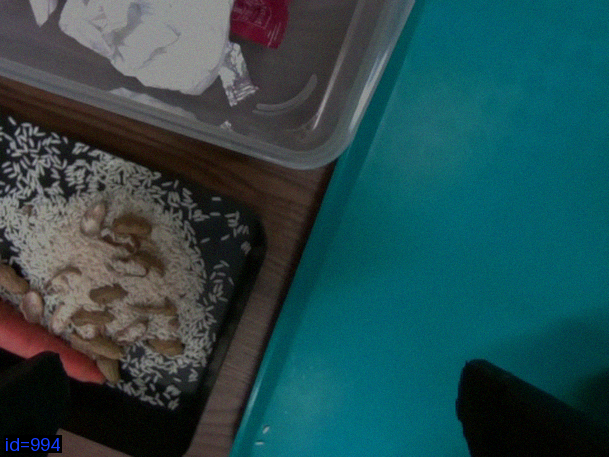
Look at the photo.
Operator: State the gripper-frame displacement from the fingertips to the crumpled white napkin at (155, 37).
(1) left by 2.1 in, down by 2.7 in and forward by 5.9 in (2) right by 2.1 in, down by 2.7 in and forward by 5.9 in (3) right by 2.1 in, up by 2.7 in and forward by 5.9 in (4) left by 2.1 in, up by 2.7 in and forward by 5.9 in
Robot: 4
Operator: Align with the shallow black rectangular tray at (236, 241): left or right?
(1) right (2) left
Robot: 2
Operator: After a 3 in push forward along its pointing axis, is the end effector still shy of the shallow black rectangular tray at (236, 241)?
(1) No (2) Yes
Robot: 2
